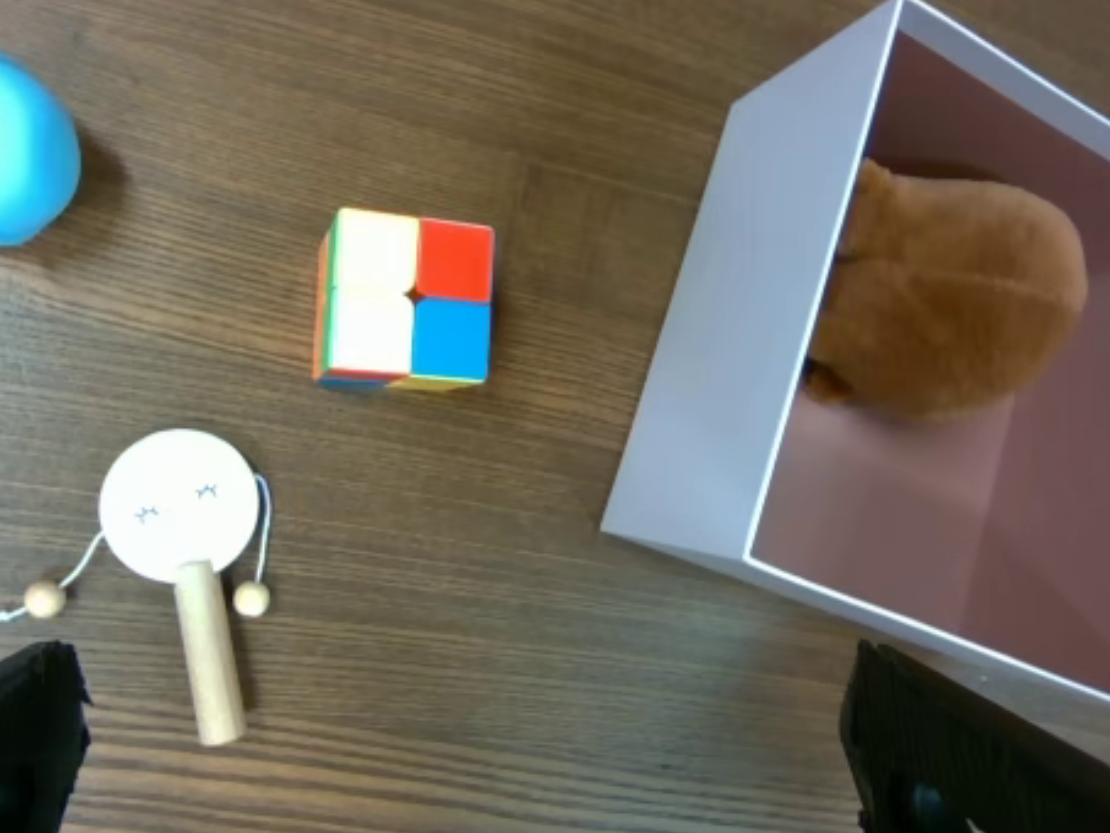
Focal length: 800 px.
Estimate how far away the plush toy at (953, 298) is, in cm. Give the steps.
Real span: about 8.8 cm
Edges: (925, 421), (980, 182)
Apparent span = sqrt((980 - 925)^2 + (421 - 182)^2) = 245 px
Distance = focal length * real span / apparent span = 800 * 8.8 / 245 = 28.7 cm
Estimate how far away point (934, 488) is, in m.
0.359
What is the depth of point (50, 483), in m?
0.259
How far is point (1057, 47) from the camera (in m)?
0.399
